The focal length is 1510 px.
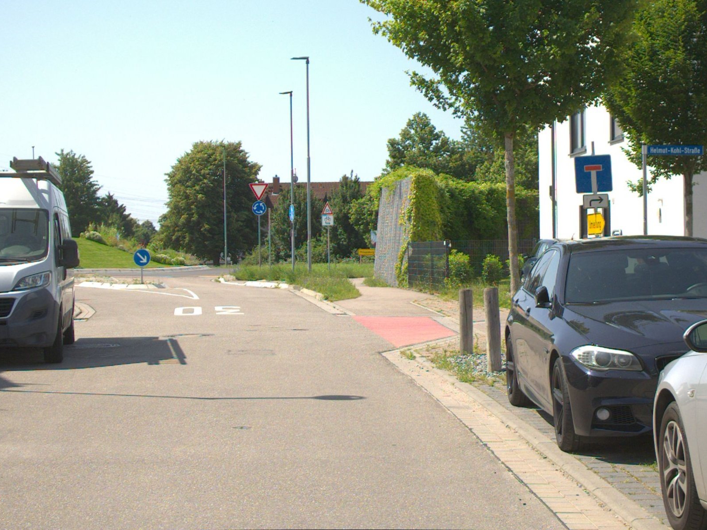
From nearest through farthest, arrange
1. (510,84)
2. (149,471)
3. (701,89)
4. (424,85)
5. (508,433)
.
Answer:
(149,471)
(508,433)
(510,84)
(424,85)
(701,89)

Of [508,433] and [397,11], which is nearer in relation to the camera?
[508,433]

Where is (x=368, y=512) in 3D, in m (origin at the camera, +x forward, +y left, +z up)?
(8.42, -0.08, -1.37)

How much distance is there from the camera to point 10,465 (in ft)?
33.1

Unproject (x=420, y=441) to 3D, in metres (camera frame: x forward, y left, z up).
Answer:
(11.29, -0.50, -1.31)

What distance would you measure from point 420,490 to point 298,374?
8.09m

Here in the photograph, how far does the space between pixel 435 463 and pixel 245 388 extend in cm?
547

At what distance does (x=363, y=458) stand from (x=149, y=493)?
1945 mm

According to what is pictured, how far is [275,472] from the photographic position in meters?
9.89

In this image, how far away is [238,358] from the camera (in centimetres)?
1938

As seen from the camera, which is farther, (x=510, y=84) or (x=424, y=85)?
(x=424, y=85)

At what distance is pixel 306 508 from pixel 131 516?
3.25ft

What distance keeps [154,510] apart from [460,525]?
5.89 ft

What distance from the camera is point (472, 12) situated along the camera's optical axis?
52.5 ft

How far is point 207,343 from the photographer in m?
21.9

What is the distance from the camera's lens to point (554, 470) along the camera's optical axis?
10036 mm

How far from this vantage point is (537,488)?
9.24 m

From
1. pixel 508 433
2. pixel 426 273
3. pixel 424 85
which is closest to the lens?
pixel 508 433

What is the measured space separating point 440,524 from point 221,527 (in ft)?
3.82

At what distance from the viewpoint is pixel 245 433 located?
11.9 m

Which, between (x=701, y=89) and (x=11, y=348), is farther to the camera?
(x=701, y=89)

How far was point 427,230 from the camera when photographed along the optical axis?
49635mm

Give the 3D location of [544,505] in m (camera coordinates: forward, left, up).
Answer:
(8.68, -1.09, -1.37)
